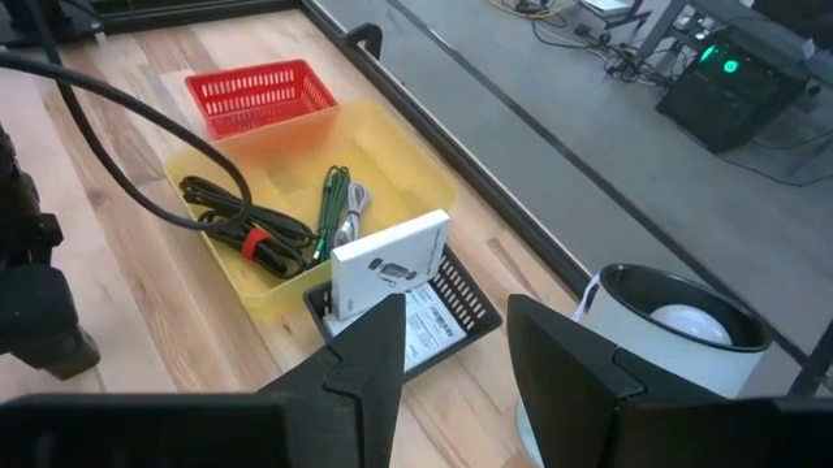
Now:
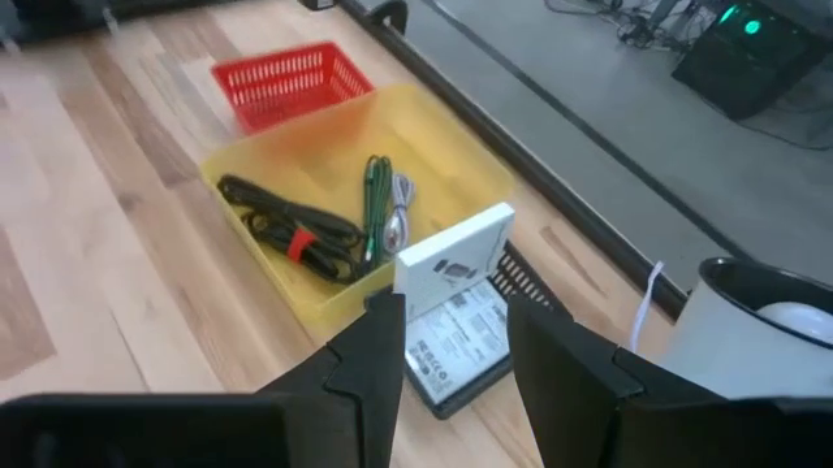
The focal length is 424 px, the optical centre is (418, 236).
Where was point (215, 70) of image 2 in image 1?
[189, 81]
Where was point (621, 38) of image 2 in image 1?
[608, 71]
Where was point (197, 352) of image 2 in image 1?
[146, 337]
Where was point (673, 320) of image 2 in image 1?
hidden
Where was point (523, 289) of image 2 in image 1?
[460, 292]
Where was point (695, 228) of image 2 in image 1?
[673, 255]
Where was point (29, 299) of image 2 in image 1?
out of view
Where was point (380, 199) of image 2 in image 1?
[336, 205]
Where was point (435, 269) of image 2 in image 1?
[370, 267]
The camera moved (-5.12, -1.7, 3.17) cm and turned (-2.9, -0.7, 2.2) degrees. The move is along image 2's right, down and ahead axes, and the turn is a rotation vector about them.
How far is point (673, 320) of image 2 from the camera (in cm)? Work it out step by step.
Match in image 1: hidden, so can't triangulate
Depth by eye ≈ 45.8 cm
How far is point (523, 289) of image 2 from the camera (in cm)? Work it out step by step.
Match in image 1: (460, 292)
Lens distortion: small
Without the rotation = (460, 292) rotated by (2.9, 0.7, -2.2) degrees = (467, 269)
Parallax in x = 467 - 523 = -56 px
Pixels from centre = 467 - 418 = 49 px
Depth = (focal length · move right - pixels from centre · move ahead) / parallax = (424 · (-5.12) - 49 · 3.17) / (-56) = (-2170.88 - 155.33) / (-56) = -2326.21 / (-56) = 41.5 cm
